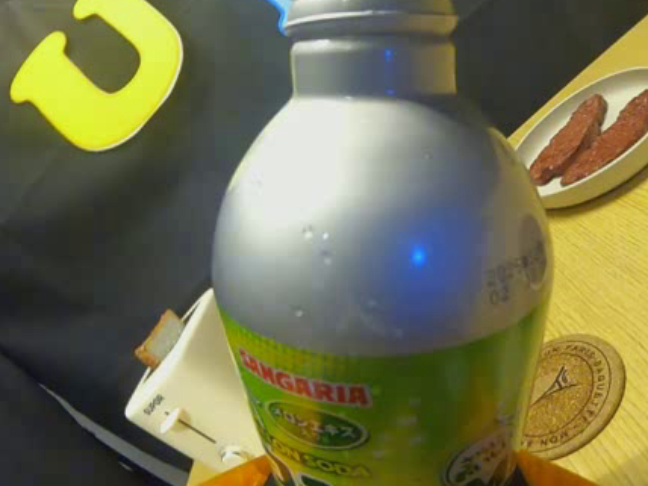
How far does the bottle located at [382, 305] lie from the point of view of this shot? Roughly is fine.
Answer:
Roughly 71 millimetres.
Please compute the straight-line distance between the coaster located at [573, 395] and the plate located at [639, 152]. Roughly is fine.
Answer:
227 millimetres
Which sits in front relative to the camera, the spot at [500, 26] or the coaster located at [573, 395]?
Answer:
It's the coaster located at [573, 395].
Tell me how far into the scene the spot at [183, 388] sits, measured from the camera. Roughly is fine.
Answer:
It's roughly 405 millimetres from the lens.
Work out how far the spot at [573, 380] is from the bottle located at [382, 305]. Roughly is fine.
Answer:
Best guess: 215 millimetres.
